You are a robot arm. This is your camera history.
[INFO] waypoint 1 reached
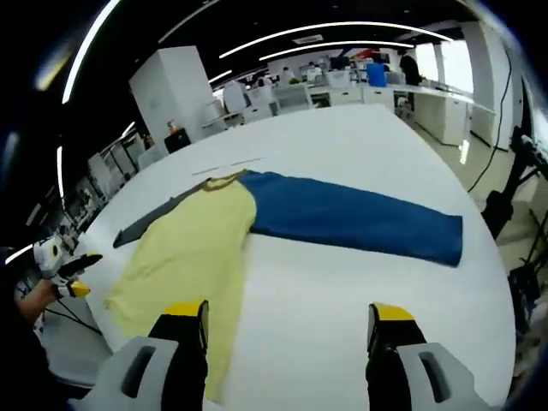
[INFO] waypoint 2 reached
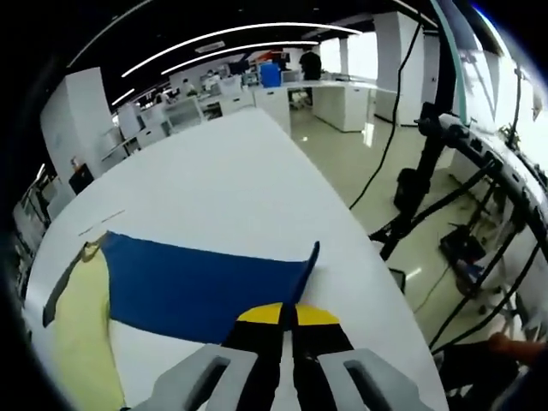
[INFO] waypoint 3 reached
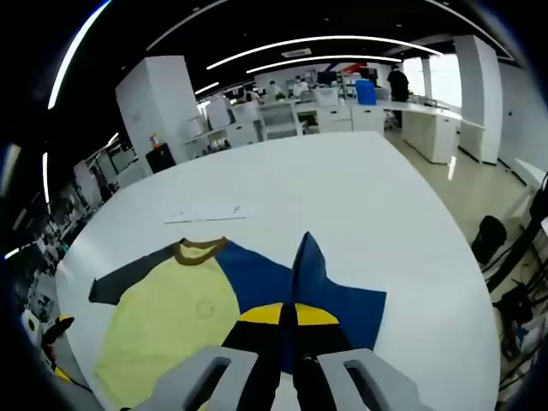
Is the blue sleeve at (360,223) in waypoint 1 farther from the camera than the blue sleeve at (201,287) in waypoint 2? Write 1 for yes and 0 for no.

1

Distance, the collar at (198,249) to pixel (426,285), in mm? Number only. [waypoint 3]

405

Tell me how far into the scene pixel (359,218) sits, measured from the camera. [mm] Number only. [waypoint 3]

318

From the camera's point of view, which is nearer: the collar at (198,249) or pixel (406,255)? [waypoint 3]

pixel (406,255)

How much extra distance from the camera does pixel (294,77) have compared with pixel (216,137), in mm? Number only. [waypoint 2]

2222

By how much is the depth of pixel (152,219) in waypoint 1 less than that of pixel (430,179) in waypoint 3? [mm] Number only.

1159

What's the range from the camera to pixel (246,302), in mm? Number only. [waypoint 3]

233

